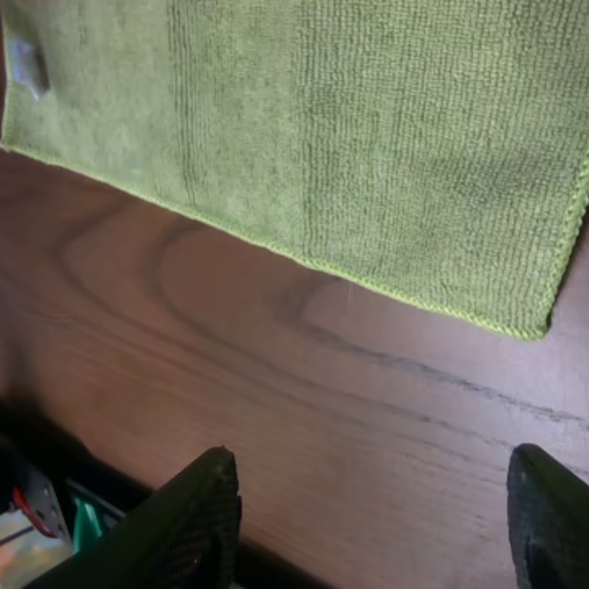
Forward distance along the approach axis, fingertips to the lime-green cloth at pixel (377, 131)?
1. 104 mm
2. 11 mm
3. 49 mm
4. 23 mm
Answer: 1. 104 mm
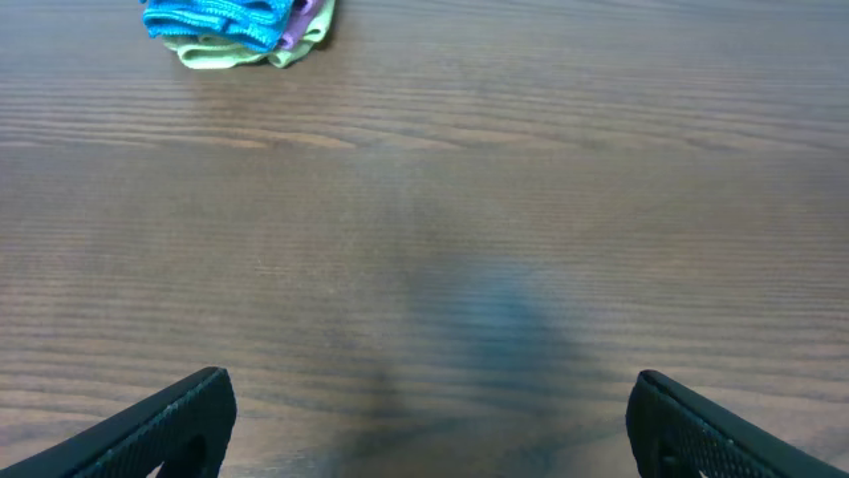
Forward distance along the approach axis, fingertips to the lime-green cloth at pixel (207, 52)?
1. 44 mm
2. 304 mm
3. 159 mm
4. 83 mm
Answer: 2. 304 mm
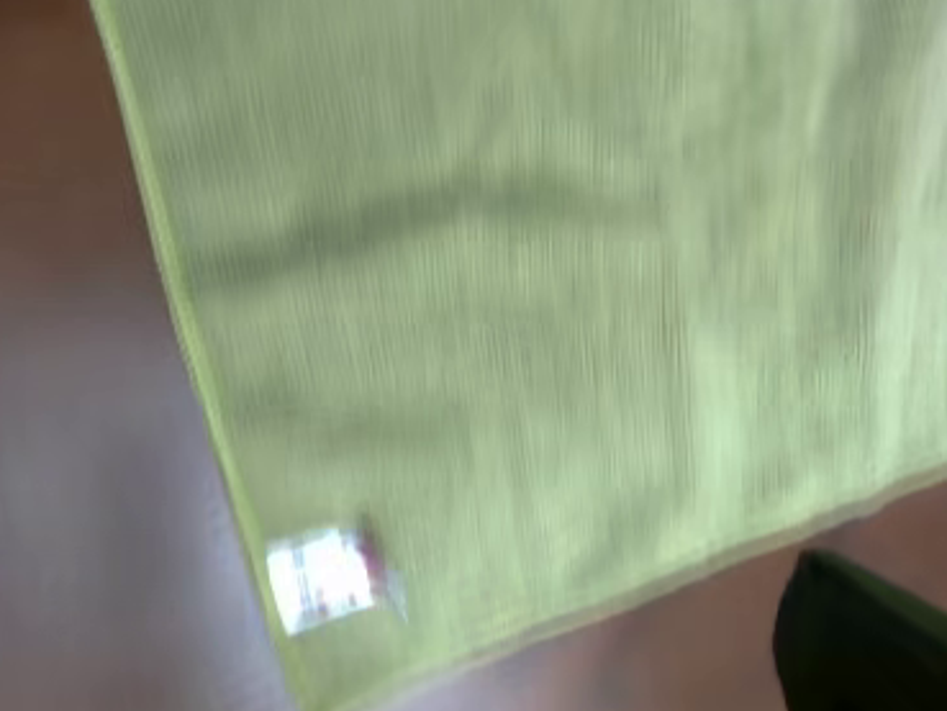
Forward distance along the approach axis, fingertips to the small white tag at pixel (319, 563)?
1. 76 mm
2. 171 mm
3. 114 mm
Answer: 3. 114 mm
